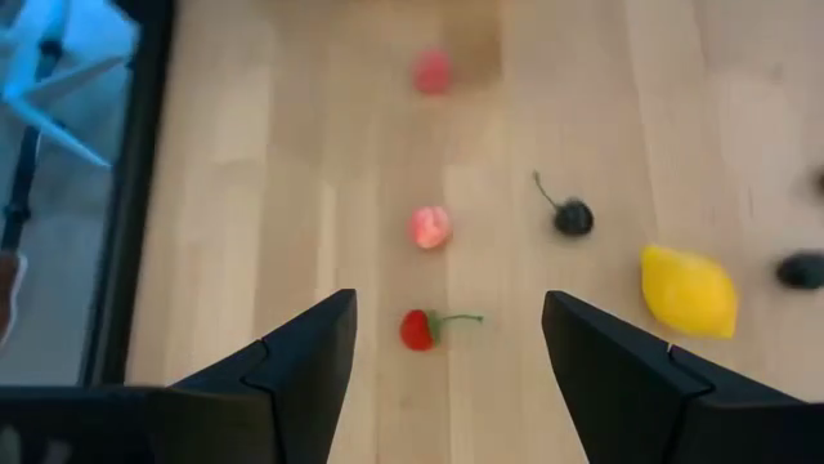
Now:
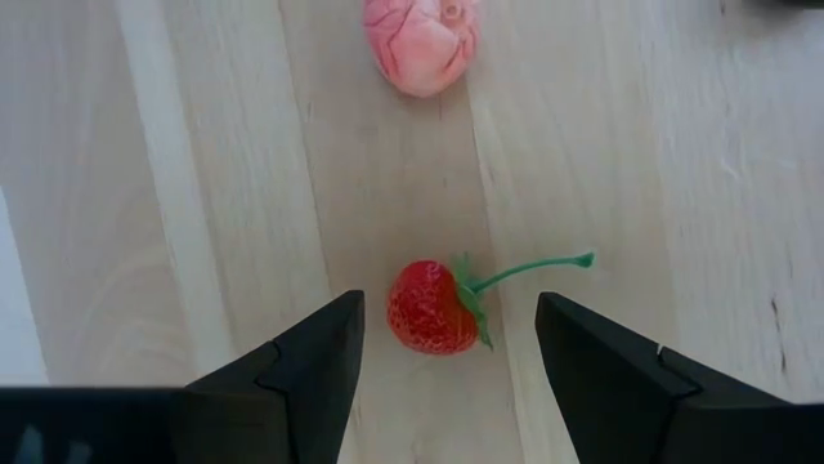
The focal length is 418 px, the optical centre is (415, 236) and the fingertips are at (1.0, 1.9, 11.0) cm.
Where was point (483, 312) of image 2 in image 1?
[441, 334]
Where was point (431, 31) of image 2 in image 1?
[431, 229]
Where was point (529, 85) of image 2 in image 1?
[470, 250]
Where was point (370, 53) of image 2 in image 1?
[410, 230]
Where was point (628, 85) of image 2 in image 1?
[512, 254]
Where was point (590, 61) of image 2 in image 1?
[497, 243]
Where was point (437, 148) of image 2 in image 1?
[430, 268]
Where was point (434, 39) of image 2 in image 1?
[430, 230]
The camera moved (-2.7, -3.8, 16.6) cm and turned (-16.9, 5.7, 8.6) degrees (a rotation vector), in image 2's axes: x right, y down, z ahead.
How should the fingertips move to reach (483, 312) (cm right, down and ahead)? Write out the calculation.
Match in image 1: (441, 334)
Lens distortion: small
Corrected for the turn = (441, 334) rotated by (16.9, -5.7, -8.6) degrees = (404, 207)
Parallax in y = 207 − 312 = -105 px
Pixels from centre = 207 − 236 = -29 px
Depth = (focal length × move down − pixels from centre × move ahead) / parallax = (418 × (-3.8) − (-29) × 16.6) / (-105) = (-1588.4 − (-481.4)) / (-105) = -1107 / (-105) = 10.5 cm
Right of the camera = (x − centre x) × depth / focal length = (483 − 415) × 10.5 / 418 = 1.7 cm
Down from the camera = (y − centre y) × depth / focal length = (312 − 236) × 10.5 / 418 = 1.9 cm
Offset = (right, down, depth) − fingertips = (1.7, 1.9, 10.5) − (1.0, 1.9, 11.0) = (0.7, 0.0, -0.5) cm
Between the fingers? yes
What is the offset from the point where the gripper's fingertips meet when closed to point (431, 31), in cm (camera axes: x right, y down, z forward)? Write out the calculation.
Match in image 1: (431, 229)
Lens distortion: small
Corrected for the turn = (431, 229) rotated by (16.9, -5.7, -8.6) degrees = (378, 102)
Parallax in y = 102 − 31 = 71 px
Pixels from centre = 102 − 236 = -134 px
Depth = (focal length × move down − pixels from centre × move ahead) / parallax = (418 × (-3.8) − (-134) × 16.6) / 71 = (-1588.4 − (-2224.4)) / 71 = 636 / 71 = 9.0 cm
Right of the camera = (x − centre x) × depth / focal length = (431 − 415) × 9.0 / 418 = 0.3 cm
Down from the camera = (y − centre y) × depth / focal length = (31 − 236) × 9.0 / 418 = -4.4 cm
Offset = (right, down, depth) − fingertips = (0.3, -4.4, 9.0) − (1.0, 1.9, 11.0) = (-0.7, -6.3, -2.0) cm
Between the fingers? no
